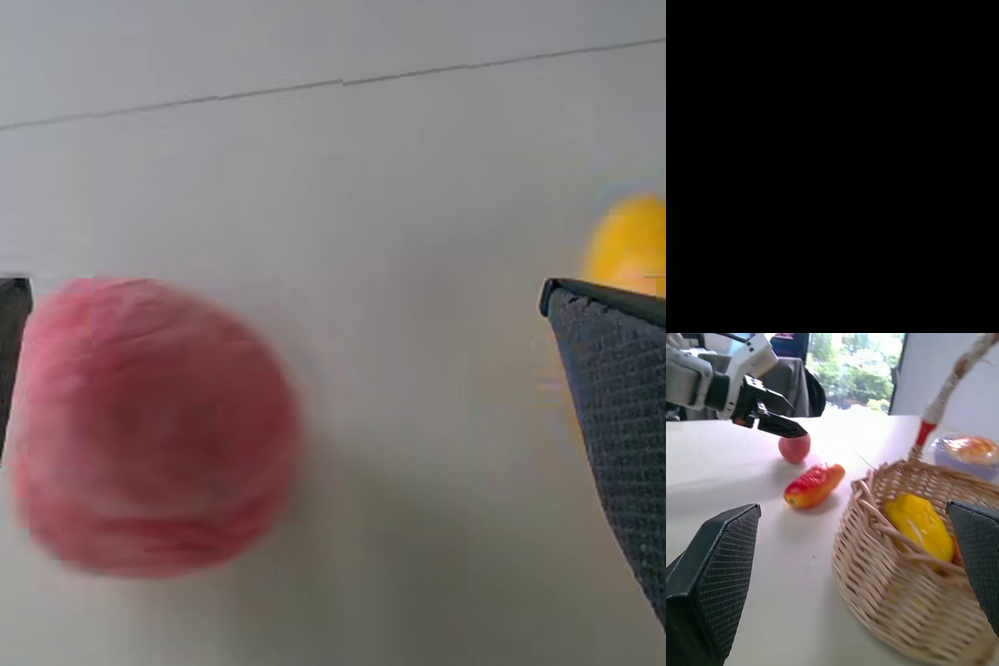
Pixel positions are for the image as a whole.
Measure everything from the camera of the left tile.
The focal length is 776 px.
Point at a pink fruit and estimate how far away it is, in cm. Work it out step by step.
Location: (155, 424)
Edges: (148, 577), (165, 283)
Apparent size = √((165 - 148)² + (577 - 283)²) = 294 px
Physical size ≈ 5.8 cm
Distance from the camera = focal length · physical size / apparent size = 776 · 5.8 / 294 = 15.3 cm
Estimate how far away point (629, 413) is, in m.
0.082
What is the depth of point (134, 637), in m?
0.156
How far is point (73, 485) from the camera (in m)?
0.141
